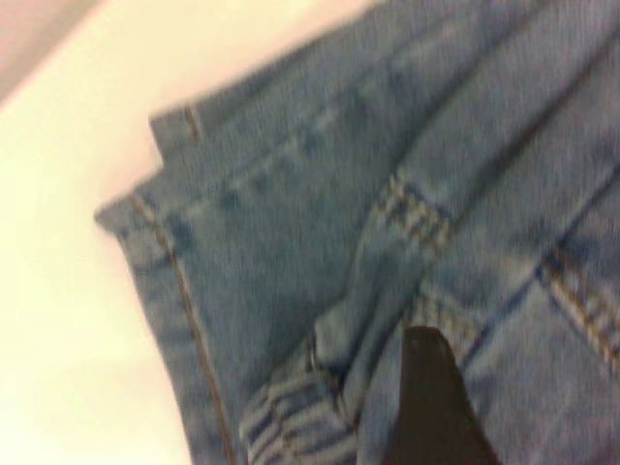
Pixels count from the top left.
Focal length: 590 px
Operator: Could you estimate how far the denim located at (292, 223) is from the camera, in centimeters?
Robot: Approximately 21.6 centimeters.
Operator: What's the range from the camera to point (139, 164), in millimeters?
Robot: Approximately 226 millimeters.
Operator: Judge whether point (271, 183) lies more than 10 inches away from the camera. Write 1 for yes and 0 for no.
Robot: 0
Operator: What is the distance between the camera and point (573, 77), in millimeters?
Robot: Approximately 199 millimeters.
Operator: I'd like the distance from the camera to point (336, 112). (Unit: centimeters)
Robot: Approximately 21.2 centimeters.
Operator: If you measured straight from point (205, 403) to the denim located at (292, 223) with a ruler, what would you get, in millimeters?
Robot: Approximately 76 millimeters.
